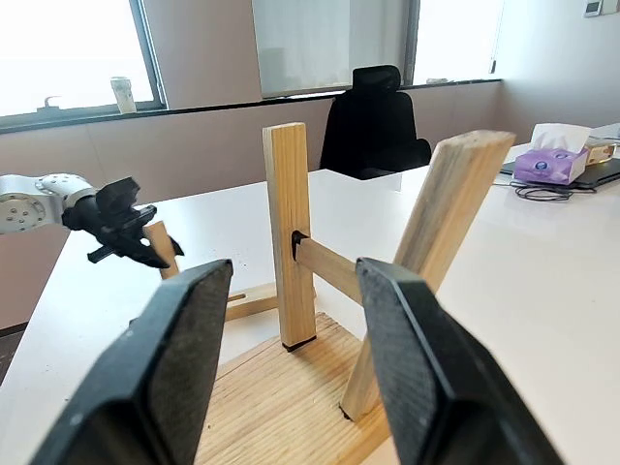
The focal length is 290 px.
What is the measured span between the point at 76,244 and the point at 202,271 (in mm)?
704

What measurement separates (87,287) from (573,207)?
0.911m

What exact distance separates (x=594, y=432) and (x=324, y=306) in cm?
26.9

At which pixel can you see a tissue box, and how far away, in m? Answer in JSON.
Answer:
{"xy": [561, 152], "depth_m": 0.663}

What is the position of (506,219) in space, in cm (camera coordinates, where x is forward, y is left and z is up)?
(57.2, -39.0, 5.7)

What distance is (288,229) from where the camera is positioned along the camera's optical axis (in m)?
0.262

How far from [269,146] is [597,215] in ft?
2.161

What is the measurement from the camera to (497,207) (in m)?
0.622

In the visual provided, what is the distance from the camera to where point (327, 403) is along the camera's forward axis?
0.243 m

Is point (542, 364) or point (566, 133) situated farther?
point (566, 133)

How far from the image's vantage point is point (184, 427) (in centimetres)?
6.7

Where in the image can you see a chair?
(375, 130)

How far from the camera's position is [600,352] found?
0.290 meters

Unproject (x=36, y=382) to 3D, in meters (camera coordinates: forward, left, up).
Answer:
(0.316, 0.293, -0.145)

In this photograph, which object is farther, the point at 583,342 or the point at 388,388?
the point at 583,342

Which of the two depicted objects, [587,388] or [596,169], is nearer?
[587,388]

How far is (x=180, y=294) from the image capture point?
0.241 feet

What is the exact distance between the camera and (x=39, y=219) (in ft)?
1.199

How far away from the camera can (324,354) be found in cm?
29.0
